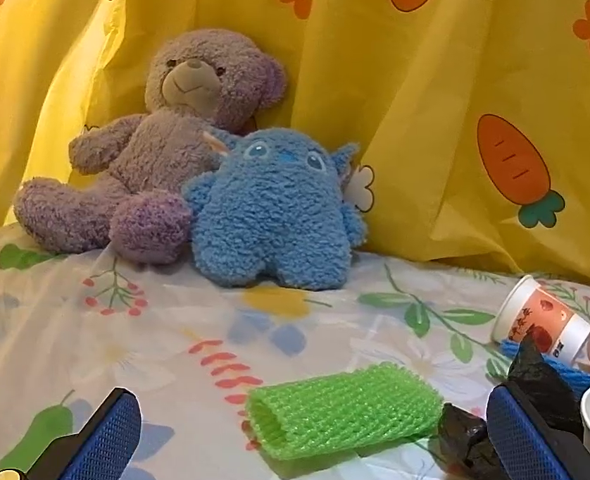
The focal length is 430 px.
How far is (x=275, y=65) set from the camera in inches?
22.75

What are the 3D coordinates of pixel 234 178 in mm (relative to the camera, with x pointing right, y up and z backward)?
(-64, 64, -443)

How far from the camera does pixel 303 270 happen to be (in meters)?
0.428

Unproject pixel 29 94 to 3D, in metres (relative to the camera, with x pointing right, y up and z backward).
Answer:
(-0.363, 0.205, -0.482)

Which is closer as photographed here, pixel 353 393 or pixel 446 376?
pixel 353 393

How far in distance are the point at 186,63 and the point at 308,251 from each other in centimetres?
29.9

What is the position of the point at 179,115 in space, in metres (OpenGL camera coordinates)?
(-0.154, 0.166, -0.542)

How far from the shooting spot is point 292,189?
43.9cm

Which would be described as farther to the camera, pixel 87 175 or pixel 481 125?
pixel 87 175

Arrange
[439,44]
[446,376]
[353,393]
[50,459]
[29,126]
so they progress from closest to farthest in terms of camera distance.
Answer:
[50,459]
[353,393]
[446,376]
[439,44]
[29,126]

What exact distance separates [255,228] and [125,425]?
0.331 metres

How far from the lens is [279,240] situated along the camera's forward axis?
0.434 meters

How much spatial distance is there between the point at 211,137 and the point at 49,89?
0.260 m

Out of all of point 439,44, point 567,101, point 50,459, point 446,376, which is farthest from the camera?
point 567,101

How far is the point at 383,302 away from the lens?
0.415 metres

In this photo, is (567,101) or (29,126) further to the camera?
(29,126)

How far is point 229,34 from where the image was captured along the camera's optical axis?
0.543 meters

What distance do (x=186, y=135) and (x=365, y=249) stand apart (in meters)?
0.272

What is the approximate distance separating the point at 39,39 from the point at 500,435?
2.055ft

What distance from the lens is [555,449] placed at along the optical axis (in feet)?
0.232

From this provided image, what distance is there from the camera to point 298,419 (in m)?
0.207

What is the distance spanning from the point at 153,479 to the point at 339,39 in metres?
0.485

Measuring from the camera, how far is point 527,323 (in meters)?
0.324
